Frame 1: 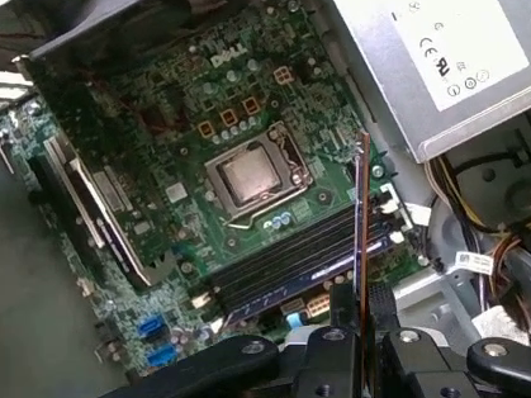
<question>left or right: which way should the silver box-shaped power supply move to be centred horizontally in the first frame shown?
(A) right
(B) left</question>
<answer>B</answer>
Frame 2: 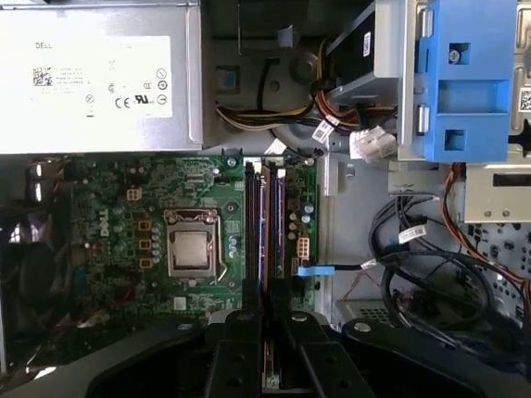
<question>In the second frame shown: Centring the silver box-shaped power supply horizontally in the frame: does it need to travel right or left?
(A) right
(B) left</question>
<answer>A</answer>
